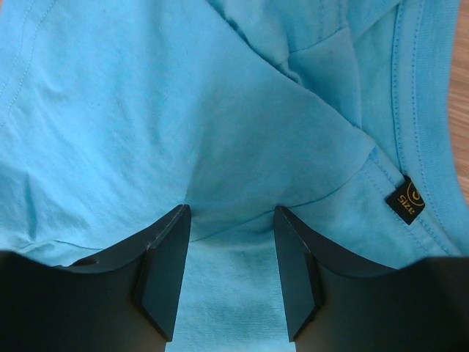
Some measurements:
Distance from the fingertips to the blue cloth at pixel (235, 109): 2.0 in.
